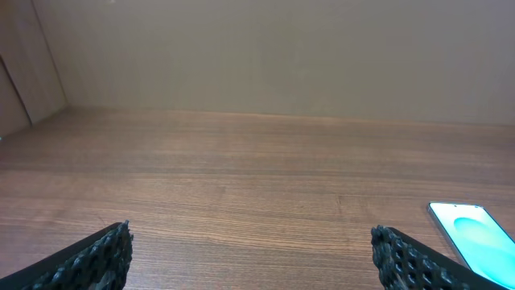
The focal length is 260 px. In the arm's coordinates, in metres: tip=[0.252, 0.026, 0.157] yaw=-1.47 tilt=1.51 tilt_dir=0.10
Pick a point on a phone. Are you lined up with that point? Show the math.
Phone: at (484, 245)
Spot straight below the gripper: below the picture
Error right in the picture ≈ 0.264 m
Error up in the picture ≈ 0.136 m
Picture right, in the arm's axes = (cos(yaw), sin(yaw)) = (cos(-1.47), sin(-1.47)) = (0.101, -0.995)
Picture up, in the arm's axes = (-sin(yaw), cos(yaw)) = (0.995, 0.101)
Move = error right × picture right + error up × picture up = 0.264 × (0.101, -0.995) + 0.136 × (0.995, 0.101) = (0.162, -0.249) m
Target = tip + move = (0.252, 0.026) + (0.162, -0.249) = (0.414, -0.223) m
Length of the move = √(0.162² + (-0.249)²) = 0.297 m
Lined up (within 0.02 m)? 0.297 ≥ 0.02, so no
